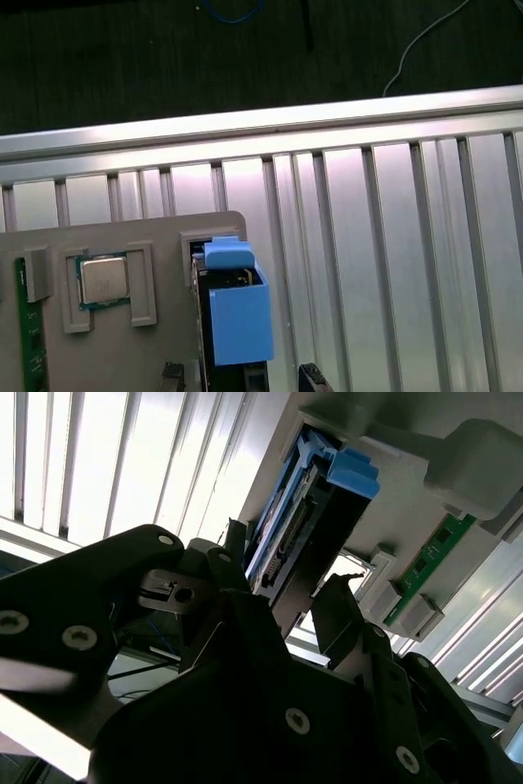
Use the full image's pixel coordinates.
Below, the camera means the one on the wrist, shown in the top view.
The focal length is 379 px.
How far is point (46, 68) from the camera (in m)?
1.098
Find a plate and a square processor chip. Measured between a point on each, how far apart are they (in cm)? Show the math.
Plate: at (104, 366), depth ≈ 27.3 cm
Square processor chip: at (104, 280), depth ≈ 26.6 cm
Difference in the image plane ≈ 6.4 cm
Depth difference = 27.3 - 26.6 = 0.7 cm
Distance = sqrt(difference in the image plane^2 + depth difference^2) = sqrt(6.4^2 + 0.7^2) = 6.4 cm
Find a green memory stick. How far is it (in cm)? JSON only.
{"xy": [32, 337], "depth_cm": 25.5}
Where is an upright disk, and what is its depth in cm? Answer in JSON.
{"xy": [237, 317], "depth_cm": 12.8}
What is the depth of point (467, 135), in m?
0.301
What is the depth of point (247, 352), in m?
0.128
